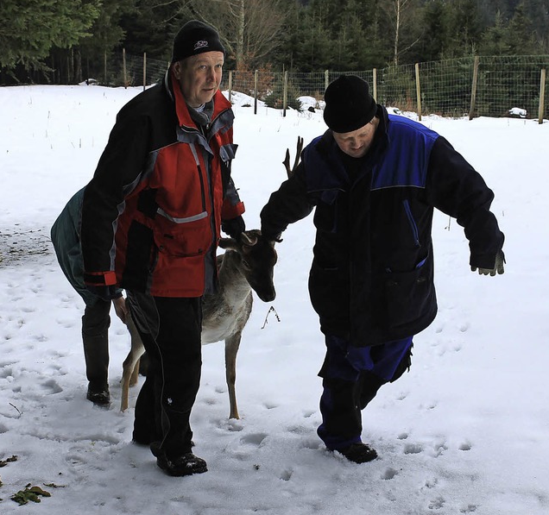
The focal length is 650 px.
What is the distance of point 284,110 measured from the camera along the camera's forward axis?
19.8 metres

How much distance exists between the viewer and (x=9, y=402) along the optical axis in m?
4.23

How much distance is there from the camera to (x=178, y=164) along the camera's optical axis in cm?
299

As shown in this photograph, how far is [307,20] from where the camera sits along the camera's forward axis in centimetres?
3128

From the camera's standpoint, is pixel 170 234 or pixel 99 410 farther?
pixel 99 410

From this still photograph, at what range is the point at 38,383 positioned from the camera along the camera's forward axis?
181 inches

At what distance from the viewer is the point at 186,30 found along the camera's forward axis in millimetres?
3010

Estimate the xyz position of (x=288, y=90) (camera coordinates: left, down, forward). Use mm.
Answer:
(-492, -5785, 22359)

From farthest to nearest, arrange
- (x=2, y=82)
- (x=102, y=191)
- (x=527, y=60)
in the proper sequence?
(x=2, y=82) > (x=527, y=60) > (x=102, y=191)

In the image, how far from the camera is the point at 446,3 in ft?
104

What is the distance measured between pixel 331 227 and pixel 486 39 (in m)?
27.0

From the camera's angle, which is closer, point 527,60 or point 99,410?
point 99,410

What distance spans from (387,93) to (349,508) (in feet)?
65.8

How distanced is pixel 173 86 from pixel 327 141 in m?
0.80

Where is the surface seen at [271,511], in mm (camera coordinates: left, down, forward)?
(14, 1189, 3033)

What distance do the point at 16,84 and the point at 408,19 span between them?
1993 centimetres

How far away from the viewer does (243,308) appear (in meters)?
4.23

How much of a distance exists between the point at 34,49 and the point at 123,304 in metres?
6.11

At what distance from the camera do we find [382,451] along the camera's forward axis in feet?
11.7

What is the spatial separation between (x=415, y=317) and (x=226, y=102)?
57.6 inches

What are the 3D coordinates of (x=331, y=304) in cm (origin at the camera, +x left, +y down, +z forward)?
(-29, 24, 332)

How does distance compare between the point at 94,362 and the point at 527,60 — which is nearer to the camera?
the point at 94,362

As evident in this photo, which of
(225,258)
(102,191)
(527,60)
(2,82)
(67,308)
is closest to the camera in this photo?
(102,191)
